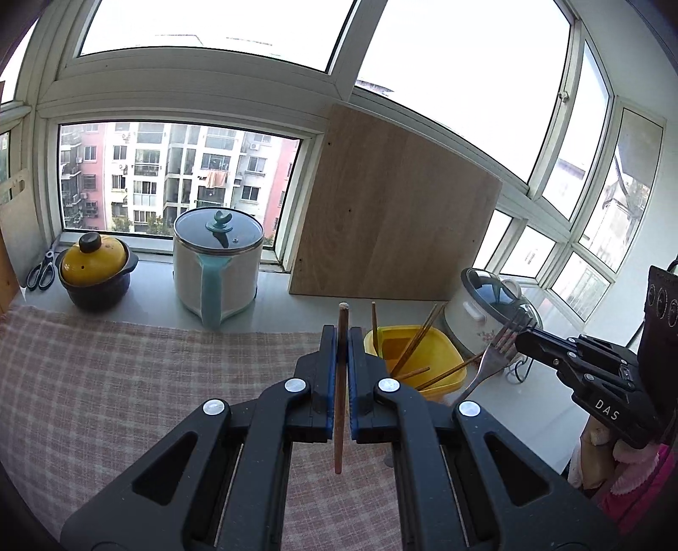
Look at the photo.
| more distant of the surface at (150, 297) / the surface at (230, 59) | The surface at (150, 297) |
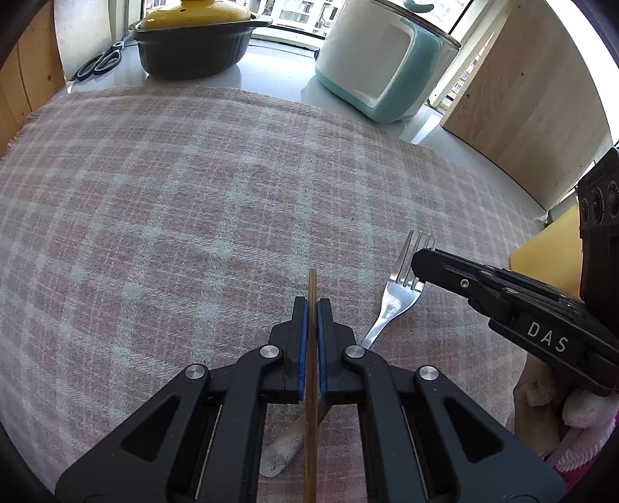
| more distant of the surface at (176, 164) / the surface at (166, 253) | The surface at (176, 164) |
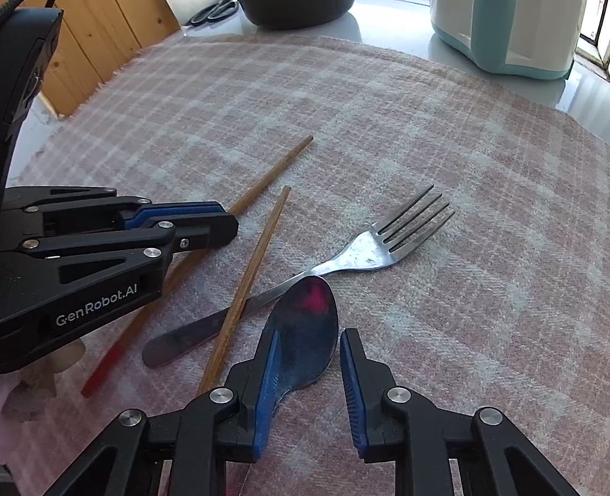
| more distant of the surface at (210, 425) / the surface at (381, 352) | The surface at (381, 352) |
